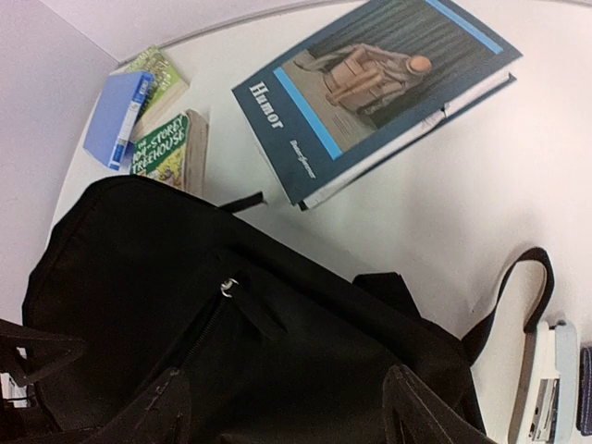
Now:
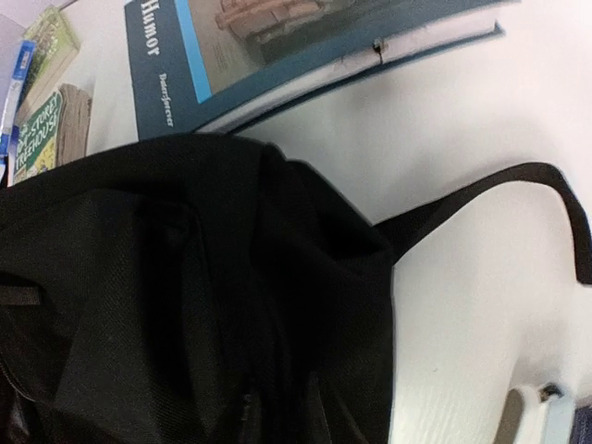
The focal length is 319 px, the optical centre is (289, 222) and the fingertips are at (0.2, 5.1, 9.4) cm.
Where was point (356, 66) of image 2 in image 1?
[433, 122]
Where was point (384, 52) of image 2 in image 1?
[447, 110]
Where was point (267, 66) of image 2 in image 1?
[379, 128]
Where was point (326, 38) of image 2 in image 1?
[411, 106]
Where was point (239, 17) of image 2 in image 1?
[345, 96]
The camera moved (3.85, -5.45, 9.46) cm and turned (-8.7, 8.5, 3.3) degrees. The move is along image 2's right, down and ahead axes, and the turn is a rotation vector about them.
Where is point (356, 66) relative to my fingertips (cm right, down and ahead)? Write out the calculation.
In image 1: (433, 122)
Lens distortion: too large to triangulate
Depth ≈ 17.2 cm
Right of the camera ≈ 4.0 cm
Down from the camera ≈ -9.3 cm
From the fingertips = (right, down, depth) − fingertips = (4.0, -9.3, 17.2) − (0.2, 5.1, 9.4) = (3.8, -14.4, 7.8) cm
Would the fingertips close on that exact spot? no
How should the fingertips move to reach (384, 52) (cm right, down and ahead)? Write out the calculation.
In image 1: (447, 110)
Lens distortion: too large to triangulate
Depth ≈ 17.3 cm
Right of the camera ≈ 5.9 cm
Down from the camera ≈ -10.6 cm
From the fingertips = (right, down, depth) − fingertips = (5.9, -10.6, 17.3) − (0.2, 5.1, 9.4) = (5.7, -15.7, 7.9) cm
Would the fingertips close on that exact spot? no
